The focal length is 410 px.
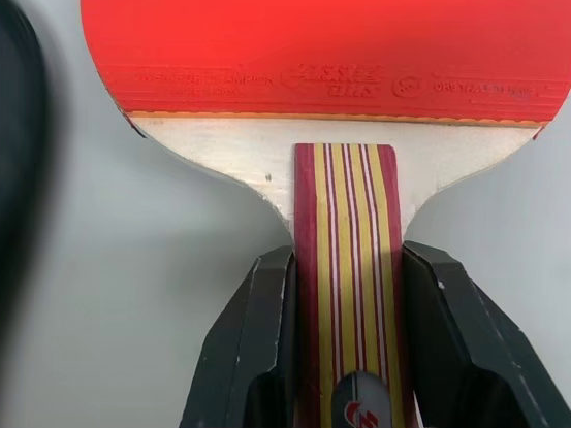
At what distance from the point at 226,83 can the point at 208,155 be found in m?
0.019

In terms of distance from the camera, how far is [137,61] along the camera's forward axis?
0.330 feet

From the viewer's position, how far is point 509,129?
105 mm

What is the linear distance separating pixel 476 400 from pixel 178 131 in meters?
0.084

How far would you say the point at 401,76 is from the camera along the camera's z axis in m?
0.104

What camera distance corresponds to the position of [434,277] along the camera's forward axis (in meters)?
0.072

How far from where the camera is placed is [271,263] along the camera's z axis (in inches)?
3.26

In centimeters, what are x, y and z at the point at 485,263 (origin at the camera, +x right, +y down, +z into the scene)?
(6.2, 1.5, 12.4)

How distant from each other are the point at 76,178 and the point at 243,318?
8.8 cm

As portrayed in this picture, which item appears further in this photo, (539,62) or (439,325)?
(539,62)

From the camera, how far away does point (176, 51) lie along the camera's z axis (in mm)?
101

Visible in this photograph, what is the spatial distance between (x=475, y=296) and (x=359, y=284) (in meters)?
0.022

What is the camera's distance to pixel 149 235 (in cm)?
12.2

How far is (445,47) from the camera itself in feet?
0.347

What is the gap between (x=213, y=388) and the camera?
0.190 ft

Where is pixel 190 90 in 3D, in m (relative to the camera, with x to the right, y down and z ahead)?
(-0.024, -0.031, 0.101)

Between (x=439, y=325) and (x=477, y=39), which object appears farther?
(x=477, y=39)

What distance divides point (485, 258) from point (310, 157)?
6.9 centimetres

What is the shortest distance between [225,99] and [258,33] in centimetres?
1.9

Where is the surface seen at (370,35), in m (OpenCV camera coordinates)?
(0.022, -0.046, 0.104)
